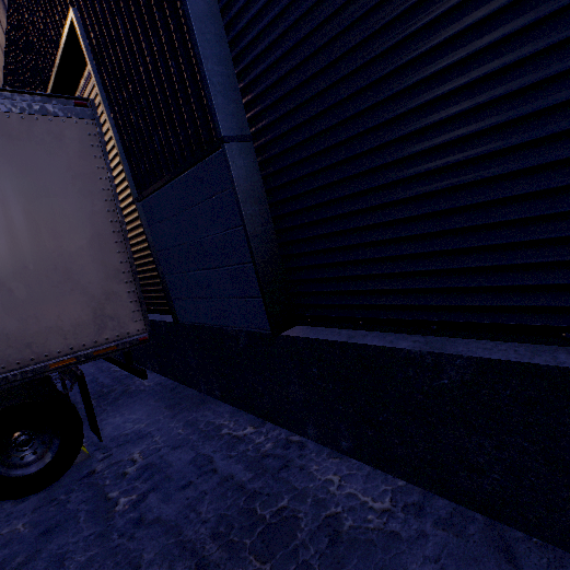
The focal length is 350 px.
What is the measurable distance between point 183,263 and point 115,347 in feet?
4.36

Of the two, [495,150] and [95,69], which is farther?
[95,69]

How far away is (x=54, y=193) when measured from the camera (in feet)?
12.4

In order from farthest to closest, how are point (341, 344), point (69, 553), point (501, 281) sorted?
point (69, 553) > point (341, 344) > point (501, 281)

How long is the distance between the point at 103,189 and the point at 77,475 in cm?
321

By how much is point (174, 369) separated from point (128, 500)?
2094mm

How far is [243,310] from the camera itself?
10.4 ft

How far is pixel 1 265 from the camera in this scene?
3.45m

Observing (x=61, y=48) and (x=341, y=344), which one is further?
(x=61, y=48)

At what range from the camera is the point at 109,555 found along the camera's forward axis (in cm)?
253

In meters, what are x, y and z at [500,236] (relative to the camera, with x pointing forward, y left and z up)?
(1.68, -1.02, 0.22)

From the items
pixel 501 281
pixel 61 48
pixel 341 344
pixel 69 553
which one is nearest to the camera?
pixel 501 281

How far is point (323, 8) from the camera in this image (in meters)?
2.03

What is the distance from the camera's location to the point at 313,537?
2.35 m

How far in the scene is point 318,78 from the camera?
2.17m

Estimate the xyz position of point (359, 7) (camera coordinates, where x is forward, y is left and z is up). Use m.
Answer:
(1.88, -0.38, 1.41)

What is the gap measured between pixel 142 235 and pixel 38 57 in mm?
3011

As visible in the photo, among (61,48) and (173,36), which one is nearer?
(173,36)

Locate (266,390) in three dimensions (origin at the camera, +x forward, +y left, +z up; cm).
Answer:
(329, 18, -102)

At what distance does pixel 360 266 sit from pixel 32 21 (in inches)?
230

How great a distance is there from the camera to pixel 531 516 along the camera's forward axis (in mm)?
1711

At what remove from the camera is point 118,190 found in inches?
201

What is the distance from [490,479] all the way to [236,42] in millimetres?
3196
